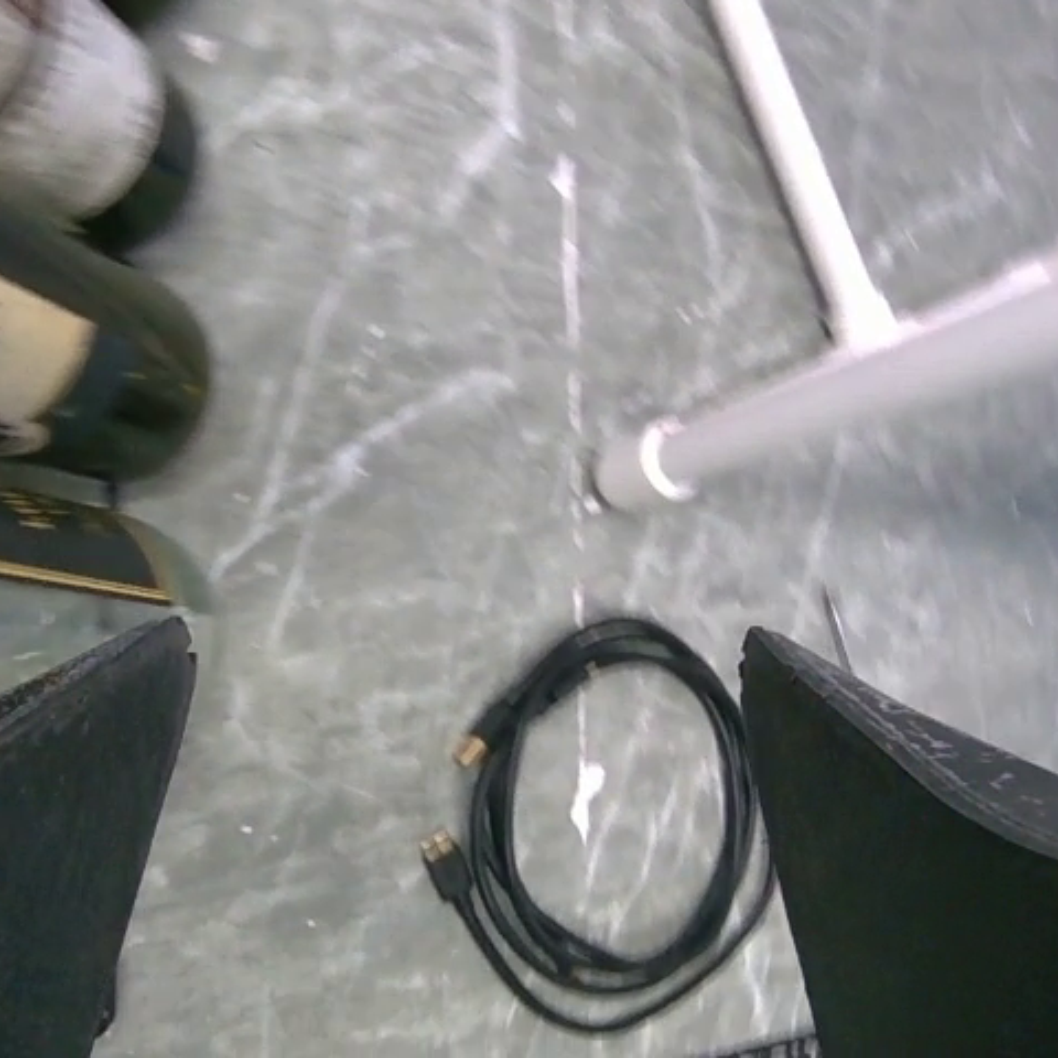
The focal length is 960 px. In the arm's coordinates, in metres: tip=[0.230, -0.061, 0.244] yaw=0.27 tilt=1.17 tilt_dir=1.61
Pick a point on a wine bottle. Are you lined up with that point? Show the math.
Wine bottle: pixel (20, 78)
Going straight down, the gripper lands at: (179, 700)
Gap right in the image ≈ -0.076 m
Gap up in the image ≈ 0.159 m
Image right, in the arm's axes = (cos(yaw), sin(yaw)) = (cos(0.27), sin(0.27)) = (0.964, 0.267)
Image up, in the arm's axes = (-sin(yaw), cos(yaw)) = (-0.267, 0.964)
Move = gap right · image right + gap up · image up = -0.076 · (0.964, 0.267) + 0.159 · (-0.267, 0.964) = (-0.116, 0.133) m
New position = tip + move = (0.230, -0.061) + (-0.116, 0.133) = (0.114, 0.072) m
Distance to move = √((-0.116)² + 0.133²) = 0.176 m
Lined up (within 0.02 m)? 0.176 ≥ 0.02, so no
